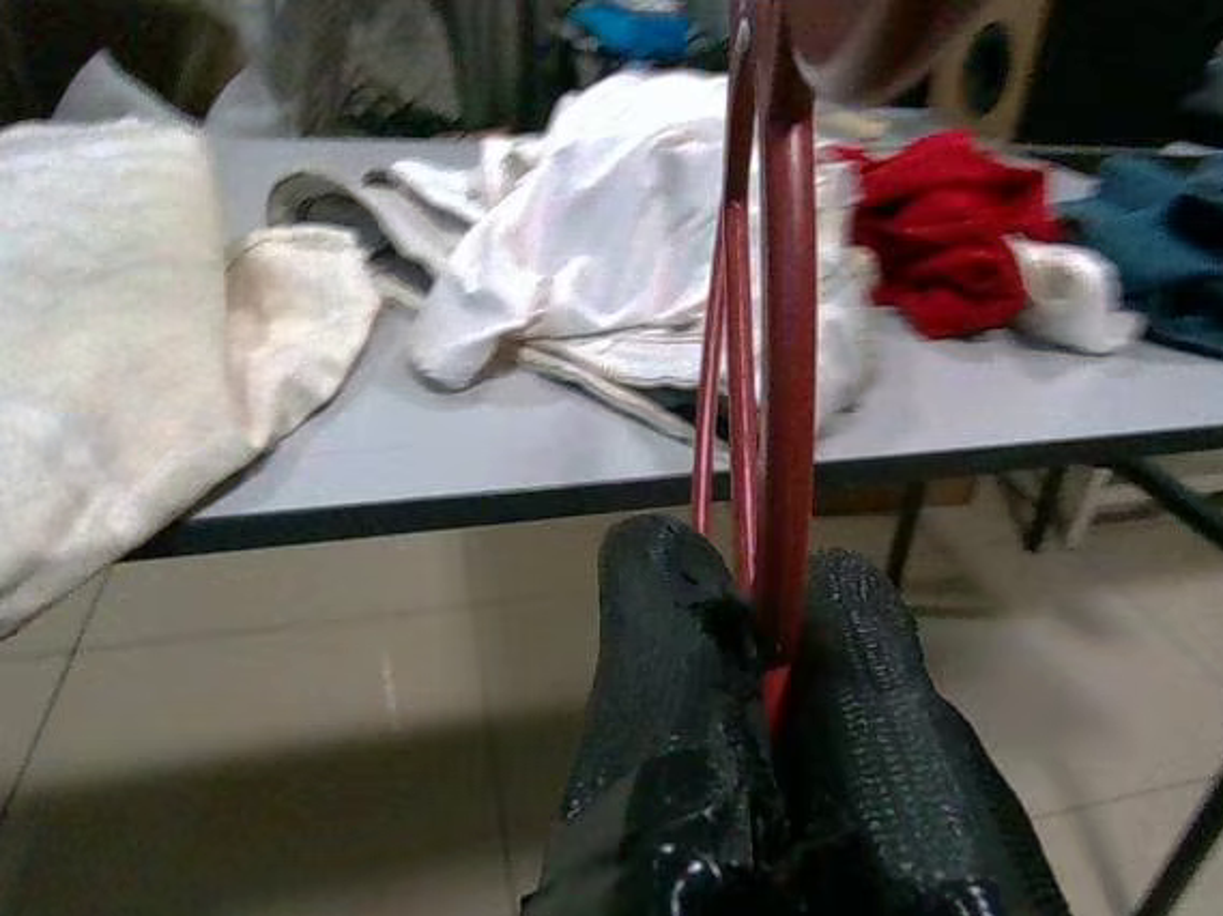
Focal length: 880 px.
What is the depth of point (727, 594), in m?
0.077
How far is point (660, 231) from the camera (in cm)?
47.2
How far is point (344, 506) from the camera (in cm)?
33.6
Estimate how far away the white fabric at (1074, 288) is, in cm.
50.5
